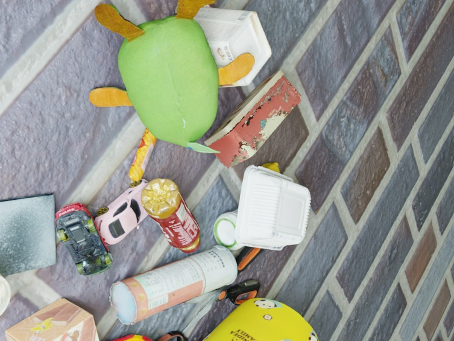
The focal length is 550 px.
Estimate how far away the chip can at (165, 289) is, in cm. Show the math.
Edge pixels: (114, 307), (235, 258)
True span across the view ≈ 20.9 cm
Apparent span = √((235 - 114)² + (307 - 258)²) = 131 px
Depth = focal length × true span / apparent span = 550 × 20.9 / 131 = 87.7 cm
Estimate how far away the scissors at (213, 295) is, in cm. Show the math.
Edge pixels: (256, 247), (181, 331)
True span across the view ≈ 21.0 cm
Apparent span = √((256 - 181)² + (331 - 247)²) = 113 px
Depth = focal length × true span / apparent span = 550 × 21.0 / 113 = 102.2 cm
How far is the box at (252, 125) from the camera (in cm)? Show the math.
Edge pixels: (291, 83), (218, 160)
True span across the view ≈ 17.6 cm
Apparent span = √((291 - 218)² + (160 - 83)²) = 106 px
Depth = focal length × true span / apparent span = 550 × 17.6 / 106 = 91.3 cm
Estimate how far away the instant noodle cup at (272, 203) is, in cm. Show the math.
Edge pixels: (269, 169), (269, 249)
True span across the view ≈ 13.9 cm
Apparent span = 249 - 169 = 80 px
Depth = focal length × true span / apparent span = 550 × 13.9 / 80 = 95.6 cm
